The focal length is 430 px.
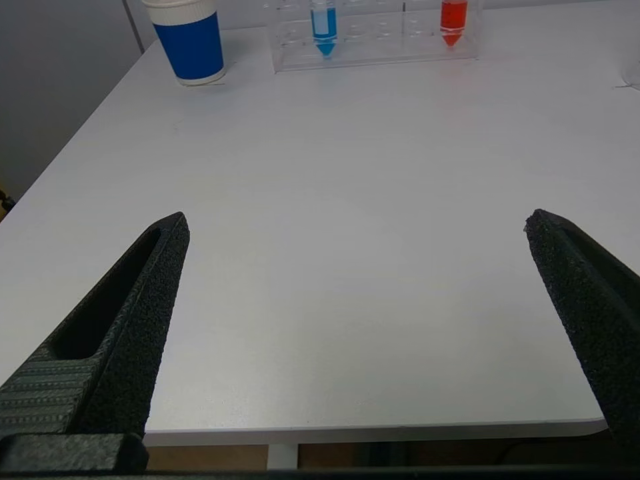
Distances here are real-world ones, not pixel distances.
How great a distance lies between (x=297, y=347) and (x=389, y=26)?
48.7cm

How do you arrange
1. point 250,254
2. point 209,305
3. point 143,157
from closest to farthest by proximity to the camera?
point 209,305, point 250,254, point 143,157

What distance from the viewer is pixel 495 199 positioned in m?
0.327

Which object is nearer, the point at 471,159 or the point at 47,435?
the point at 47,435

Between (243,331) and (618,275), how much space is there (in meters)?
0.212

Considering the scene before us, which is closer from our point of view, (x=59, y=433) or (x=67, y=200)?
(x=59, y=433)

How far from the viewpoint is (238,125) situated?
0.446 metres

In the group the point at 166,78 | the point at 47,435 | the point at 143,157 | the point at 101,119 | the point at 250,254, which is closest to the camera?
the point at 47,435

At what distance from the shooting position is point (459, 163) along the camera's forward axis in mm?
364

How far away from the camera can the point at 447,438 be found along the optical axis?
0.710 feet

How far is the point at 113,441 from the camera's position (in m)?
0.061

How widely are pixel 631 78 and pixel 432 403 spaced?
1.391 ft

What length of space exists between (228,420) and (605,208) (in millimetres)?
296

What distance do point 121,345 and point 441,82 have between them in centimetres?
46.3

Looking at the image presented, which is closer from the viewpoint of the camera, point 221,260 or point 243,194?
point 221,260

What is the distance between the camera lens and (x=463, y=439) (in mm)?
218

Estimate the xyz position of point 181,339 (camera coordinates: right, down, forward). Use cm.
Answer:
(-8.5, 6.1, 26.4)

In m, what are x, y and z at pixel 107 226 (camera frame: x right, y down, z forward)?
(-0.172, -0.011, 0.351)

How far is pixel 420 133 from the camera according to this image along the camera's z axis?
0.401 meters

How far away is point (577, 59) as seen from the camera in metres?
0.478

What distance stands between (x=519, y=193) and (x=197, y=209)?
25.7 centimetres

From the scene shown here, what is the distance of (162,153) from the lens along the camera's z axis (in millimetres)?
420

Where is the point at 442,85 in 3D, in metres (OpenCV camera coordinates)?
(0.133, -0.169, 0.463)
